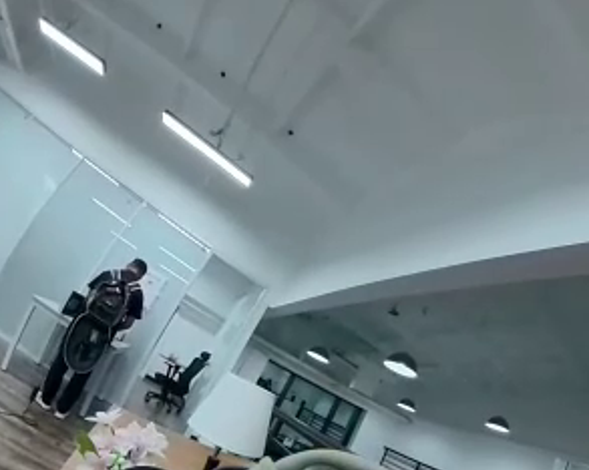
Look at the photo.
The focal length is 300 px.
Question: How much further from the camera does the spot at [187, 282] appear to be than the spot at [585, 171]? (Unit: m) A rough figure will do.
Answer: 3.1m

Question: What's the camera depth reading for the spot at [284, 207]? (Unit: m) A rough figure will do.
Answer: 4.9m

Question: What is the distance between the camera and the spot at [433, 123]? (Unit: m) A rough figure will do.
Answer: 2.7m

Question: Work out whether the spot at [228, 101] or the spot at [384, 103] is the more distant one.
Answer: the spot at [228, 101]

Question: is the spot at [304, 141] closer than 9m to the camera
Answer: yes

